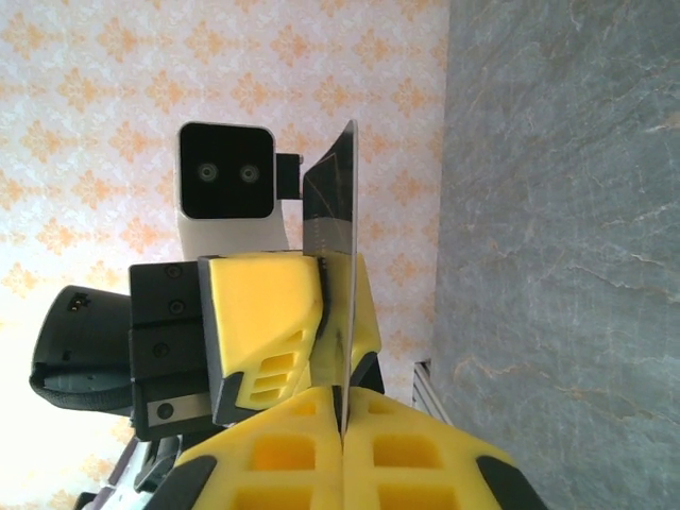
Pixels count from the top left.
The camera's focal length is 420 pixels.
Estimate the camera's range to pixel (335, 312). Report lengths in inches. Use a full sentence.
From where the picture was taken, pixel (335, 312) is about 3.9 in away.
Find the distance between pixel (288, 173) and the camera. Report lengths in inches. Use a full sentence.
In camera coordinates, pixel (288, 173) has a depth of 7.7 in.
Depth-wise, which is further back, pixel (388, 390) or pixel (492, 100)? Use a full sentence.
Of pixel (388, 390) and pixel (492, 100), the one sitting further away is pixel (388, 390).
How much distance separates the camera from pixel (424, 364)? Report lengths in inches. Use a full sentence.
Pixel (424, 364) sits 28.9 in from the camera.
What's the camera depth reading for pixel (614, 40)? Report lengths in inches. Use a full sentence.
The image puts pixel (614, 40) at a depth of 11.0 in.
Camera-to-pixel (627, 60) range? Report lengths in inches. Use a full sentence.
The depth of pixel (627, 60) is 10.6 in.
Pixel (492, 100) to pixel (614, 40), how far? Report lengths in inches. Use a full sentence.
The 3D distance between pixel (492, 100) and pixel (614, 40) comes to 6.8 in.
